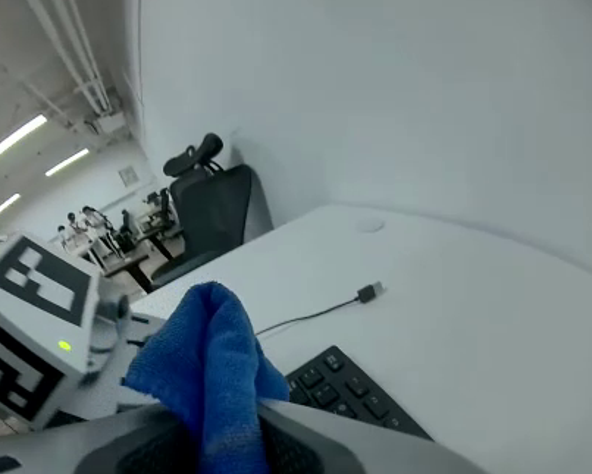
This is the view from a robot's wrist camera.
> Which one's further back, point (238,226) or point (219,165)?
Point (219,165)
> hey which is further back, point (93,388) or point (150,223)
Point (150,223)
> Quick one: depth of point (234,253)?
496mm
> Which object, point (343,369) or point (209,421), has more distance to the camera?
Point (343,369)
